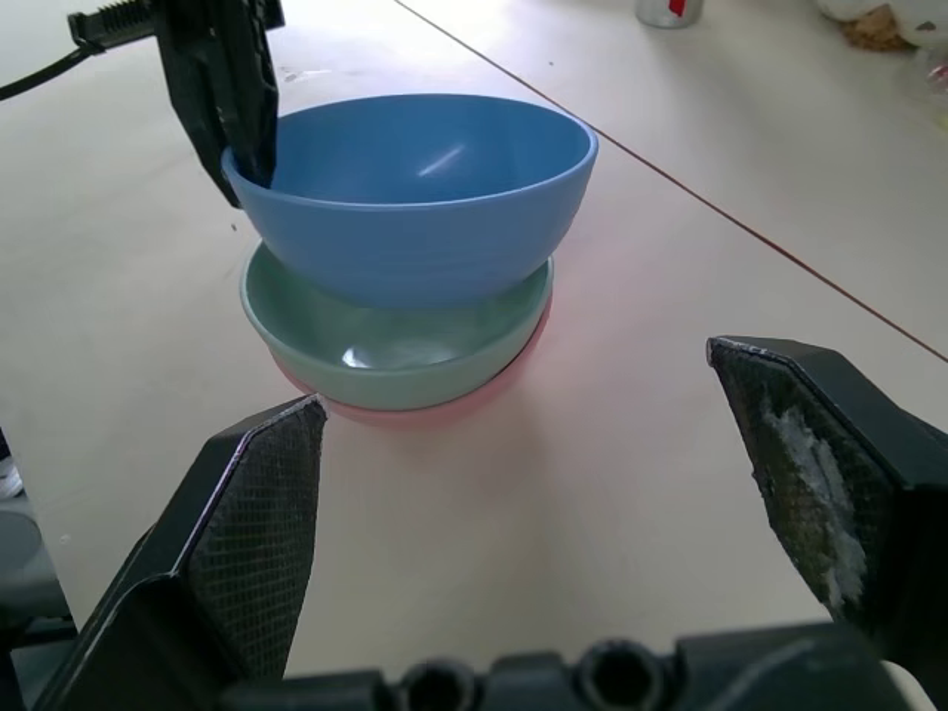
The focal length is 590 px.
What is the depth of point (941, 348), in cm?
29.6
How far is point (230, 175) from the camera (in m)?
0.189
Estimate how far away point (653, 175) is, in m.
0.382
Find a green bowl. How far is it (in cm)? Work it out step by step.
Pixel: (400, 351)
Endpoints: (251, 324), (532, 337)
Apparent size = √((532 − 251)² + (337 − 324)²) = 281 px
Physical size ≈ 10.8 cm
Depth = focal length × physical size ÷ apparent size = 590 × 10.8 ÷ 281 = 22.7 cm
